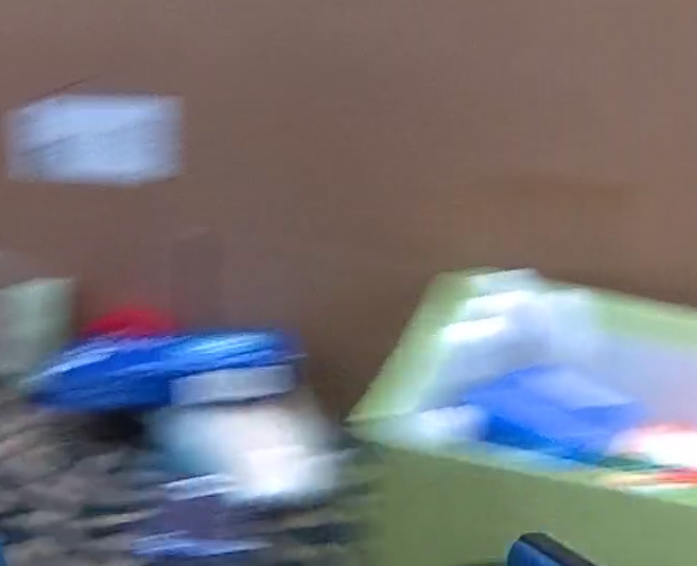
- What's the distance from my viewpoint to the spot at pixel column 293, row 135?
[A] 35.6 cm
[B] 16.3 cm
[C] 7.5 cm
- A
- From where this photo was taken, how far away is the spot at pixel column 291, row 178?
[A] 52.2 cm
[B] 36.2 cm
- B
- Quick one: depth of the spot at pixel column 145, row 214?
[A] 38.0 cm
[B] 54.0 cm
[C] 26.7 cm
[D] 18.8 cm
- A
- Between the spot at pixel column 288, row 153 and the spot at pixel column 516, row 466, which is further from where the shot was taken?
[A] the spot at pixel column 516, row 466
[B] the spot at pixel column 288, row 153
- B
- What's the distance to the spot at pixel column 676, row 388 from the camera position?
[A] 68.6 cm
[B] 31.6 cm
- B
